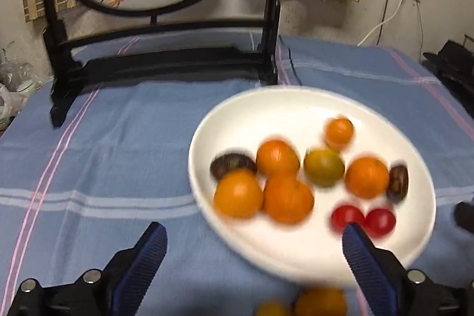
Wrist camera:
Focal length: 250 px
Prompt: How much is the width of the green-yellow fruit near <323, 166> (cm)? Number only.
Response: 4.0

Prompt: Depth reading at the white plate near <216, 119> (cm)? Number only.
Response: 26.4

